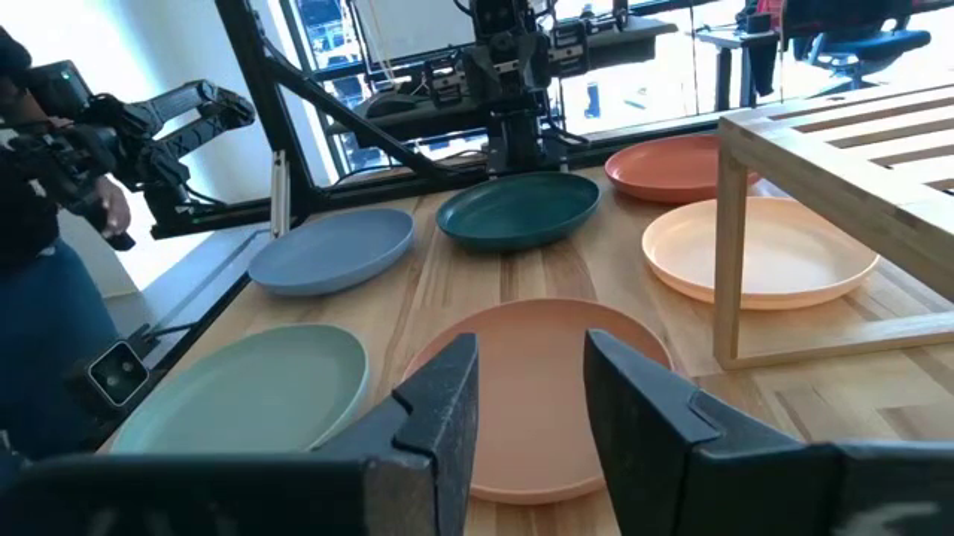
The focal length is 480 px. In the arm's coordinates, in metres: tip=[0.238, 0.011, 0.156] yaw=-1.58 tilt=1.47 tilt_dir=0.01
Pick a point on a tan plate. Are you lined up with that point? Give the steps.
Tan plate: at (529, 372)
Where the gripper would land if it went straight down: below the image
Offset right in the image: about -0.008 m
Offset up in the image: about 0.196 m
Image right, in the arm's axes = (cos(yaw), sin(yaw)) = (cos(-1.58), sin(-1.58)) = (-0.009, -1.000)
Image up, in the arm's axes = (-sin(yaw), cos(yaw)) = (1.000, -0.009)
Move = offset right * image right + offset up * image up = -0.008 * (-0.009, -1.000) + 0.196 * (1.000, -0.009) = (0.196, 0.006) m
Goal = tip + move = (0.238, 0.011) + (0.196, 0.006) = (0.434, 0.017) m
Distance to move = sqrt(0.196^2 + 0.006^2) = 0.196 m
Lined up (within 0.02 m)? 0.196 >= 0.02, so no
